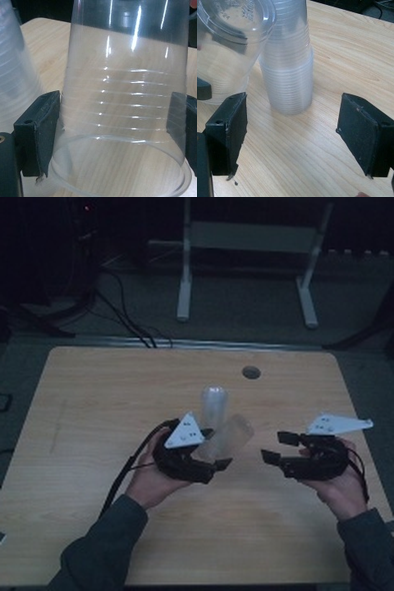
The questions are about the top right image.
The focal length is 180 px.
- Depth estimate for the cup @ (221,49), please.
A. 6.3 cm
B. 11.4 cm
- B
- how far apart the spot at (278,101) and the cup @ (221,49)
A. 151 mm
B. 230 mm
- A
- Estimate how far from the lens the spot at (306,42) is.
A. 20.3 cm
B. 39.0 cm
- A
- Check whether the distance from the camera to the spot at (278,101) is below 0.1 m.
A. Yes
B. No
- B
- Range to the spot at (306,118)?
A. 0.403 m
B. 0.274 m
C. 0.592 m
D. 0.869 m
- B
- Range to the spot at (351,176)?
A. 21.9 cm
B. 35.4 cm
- A
